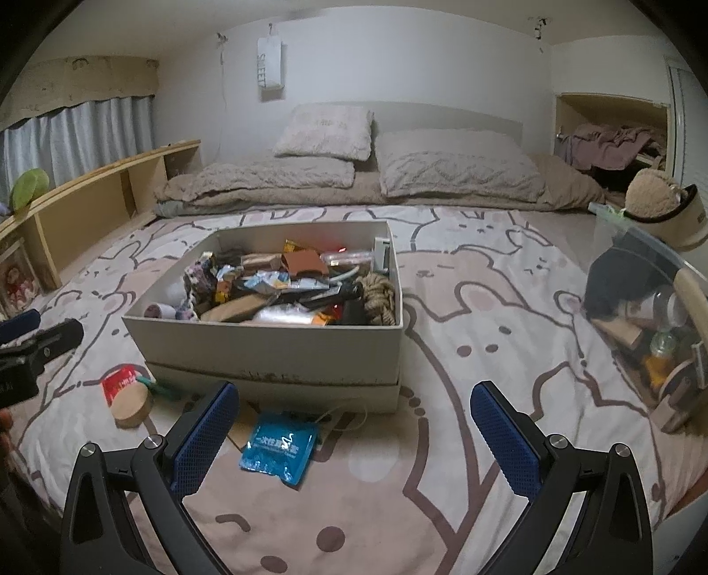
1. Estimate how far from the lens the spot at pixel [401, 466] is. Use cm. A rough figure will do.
21 centimeters.
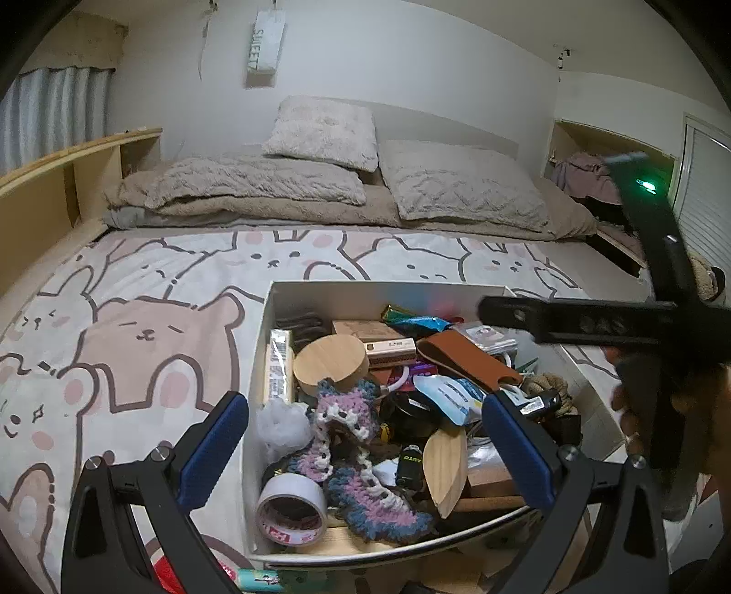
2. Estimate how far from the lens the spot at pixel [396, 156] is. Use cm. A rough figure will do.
91 centimeters.
